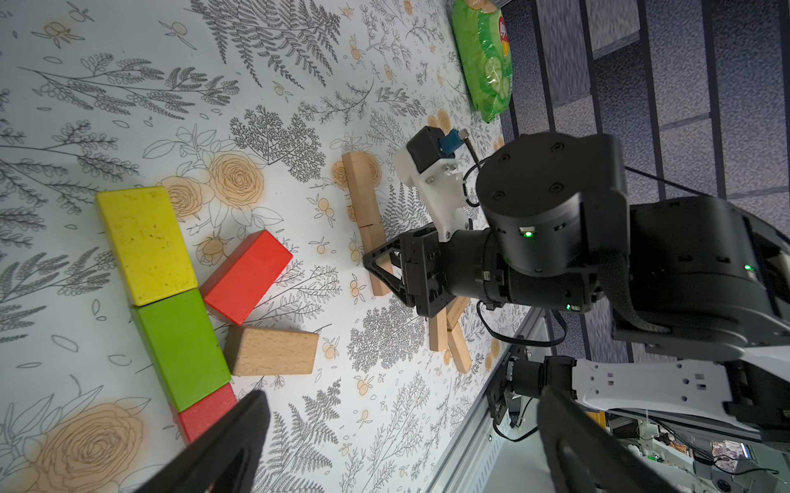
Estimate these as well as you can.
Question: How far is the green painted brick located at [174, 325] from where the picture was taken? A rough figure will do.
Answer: 0.16m.

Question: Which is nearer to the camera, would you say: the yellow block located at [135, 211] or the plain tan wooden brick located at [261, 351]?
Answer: The yellow block.

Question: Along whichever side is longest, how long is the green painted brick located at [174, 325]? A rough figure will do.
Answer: 0.06m.

